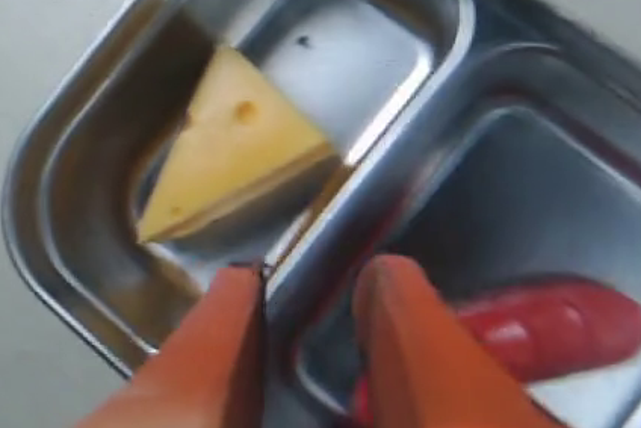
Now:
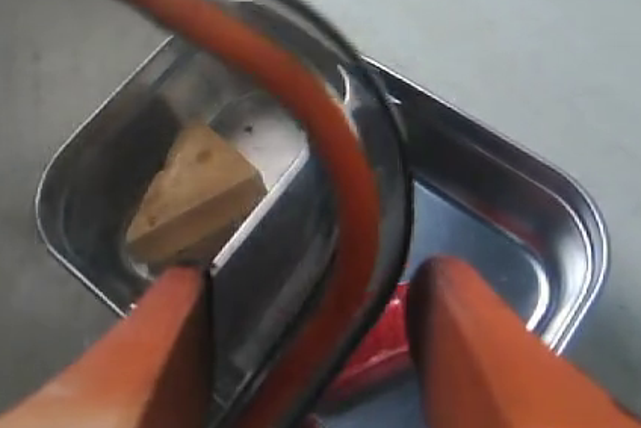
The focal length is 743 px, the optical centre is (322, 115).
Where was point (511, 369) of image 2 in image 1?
on the gripper
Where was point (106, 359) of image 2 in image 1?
on the gripper
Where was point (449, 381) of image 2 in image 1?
on the gripper
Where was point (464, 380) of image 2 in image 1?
on the gripper
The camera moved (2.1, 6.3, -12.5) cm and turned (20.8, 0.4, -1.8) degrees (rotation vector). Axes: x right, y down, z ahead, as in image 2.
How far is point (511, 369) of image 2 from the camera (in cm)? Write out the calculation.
Match in image 1: it moves with the camera, so can't triangulate
Depth by eye ~ 8.4 cm
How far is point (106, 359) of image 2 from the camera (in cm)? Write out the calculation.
Match in image 1: it moves with the camera, so can't triangulate
Depth by eye ~ 8.5 cm
